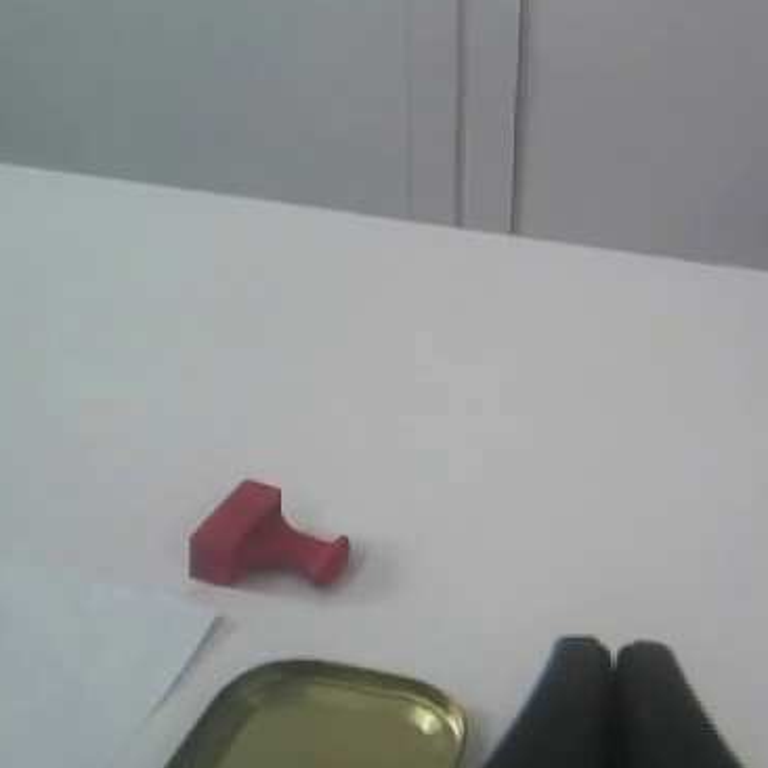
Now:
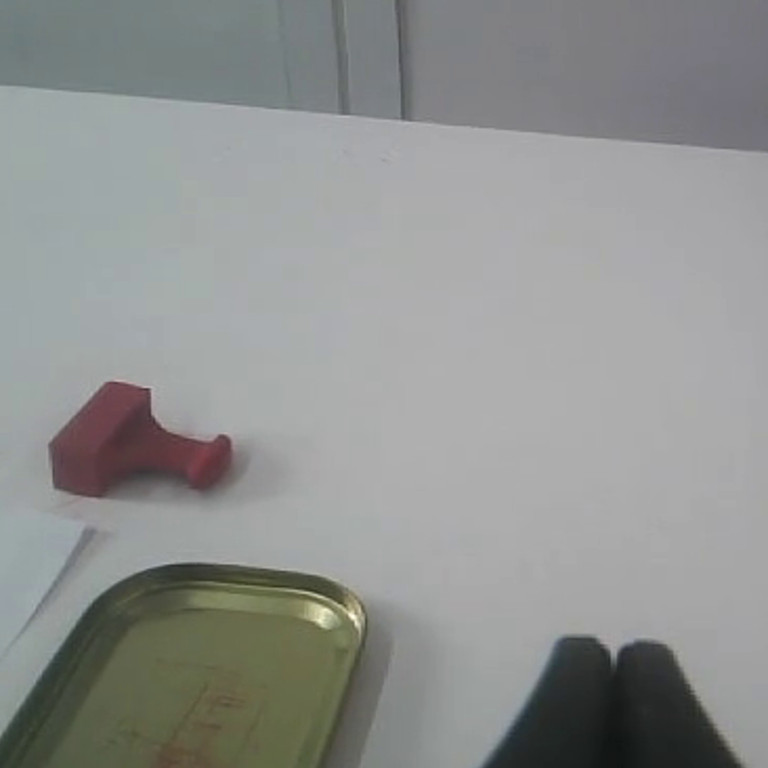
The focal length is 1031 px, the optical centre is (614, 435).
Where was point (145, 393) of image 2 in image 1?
[277, 492]
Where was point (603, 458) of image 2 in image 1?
[692, 582]
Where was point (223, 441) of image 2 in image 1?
[343, 542]
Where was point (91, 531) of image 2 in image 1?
[220, 620]
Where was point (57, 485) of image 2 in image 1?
[193, 574]
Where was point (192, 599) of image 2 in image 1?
[308, 693]
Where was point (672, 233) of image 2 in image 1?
[766, 361]
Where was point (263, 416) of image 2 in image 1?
[379, 518]
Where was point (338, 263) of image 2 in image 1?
[453, 373]
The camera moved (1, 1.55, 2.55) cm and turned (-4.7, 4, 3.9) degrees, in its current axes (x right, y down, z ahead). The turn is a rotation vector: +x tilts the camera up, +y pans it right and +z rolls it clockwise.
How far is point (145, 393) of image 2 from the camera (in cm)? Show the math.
Match in image 1: (277, 492)
Lens distortion: small
With the camera's turn undone = (277, 492) rotated by (4.7, -4, -3.9) degrees = (198, 434)
Parallax in x = 198 - 145 = 53 px
Pixels from centre = 198 - 614 = -416 px
Depth = (focal length * move right - pixels from centre * move ahead) / parallax = (1031 * 1 - (-416) * 2.55) / 53 = (1031 - (-1060.8)) / 53 = 2091.8 / 53 = 39.5 cm
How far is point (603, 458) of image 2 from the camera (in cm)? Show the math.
Match in image 1: (692, 582)
Lens distortion: small
With the camera's turn undone = (692, 582) rotated by (4.7, -4, -3.9) degrees = (626, 493)
Parallax in y = 493 - 458 = 35 px
Pixels from centre = 493 - 435 = 58 px
Depth = (focal length * move down - pixels from centre * move ahead) / parallax = (1031 * 1.55 - 58 * 2.55) / 35 = (1598.05 - 147.9) / 35 = 1450.15 / 35 = 41.4 cm
